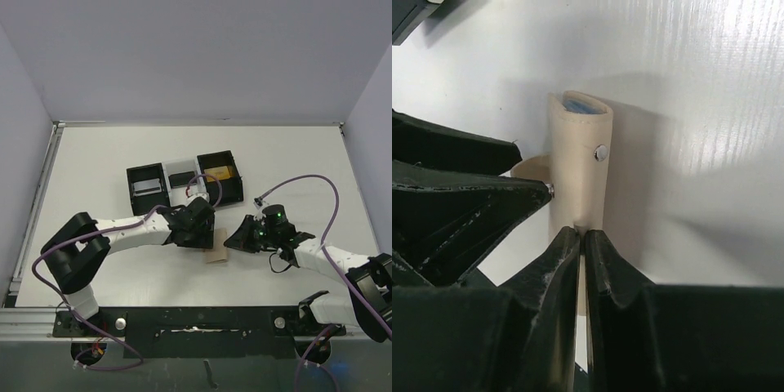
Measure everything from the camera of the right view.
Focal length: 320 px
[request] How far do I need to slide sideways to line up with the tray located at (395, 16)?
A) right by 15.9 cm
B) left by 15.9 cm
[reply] B) left by 15.9 cm
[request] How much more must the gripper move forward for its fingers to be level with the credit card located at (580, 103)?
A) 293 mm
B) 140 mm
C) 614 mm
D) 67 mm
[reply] D) 67 mm
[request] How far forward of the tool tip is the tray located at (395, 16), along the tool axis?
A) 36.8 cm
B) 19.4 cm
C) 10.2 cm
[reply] B) 19.4 cm
